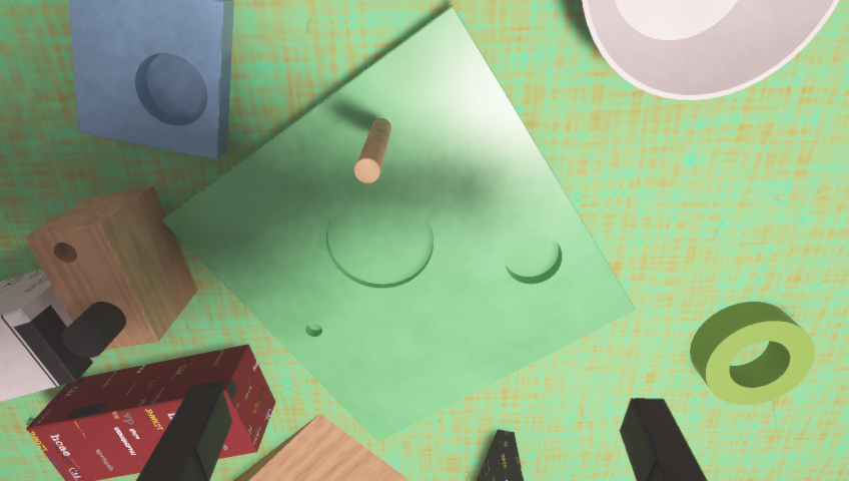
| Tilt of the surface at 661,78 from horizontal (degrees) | 59 |
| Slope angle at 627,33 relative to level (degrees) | 57 |
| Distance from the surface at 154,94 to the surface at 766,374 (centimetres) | 35.3 |
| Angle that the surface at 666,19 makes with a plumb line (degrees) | 90 |
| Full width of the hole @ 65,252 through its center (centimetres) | 1.0 |
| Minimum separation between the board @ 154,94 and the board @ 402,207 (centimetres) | 0.7 |
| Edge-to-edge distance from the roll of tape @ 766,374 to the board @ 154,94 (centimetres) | 27.3 |
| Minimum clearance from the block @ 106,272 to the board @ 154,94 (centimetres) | 2.5 |
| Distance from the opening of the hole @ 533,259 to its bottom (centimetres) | 0.8 |
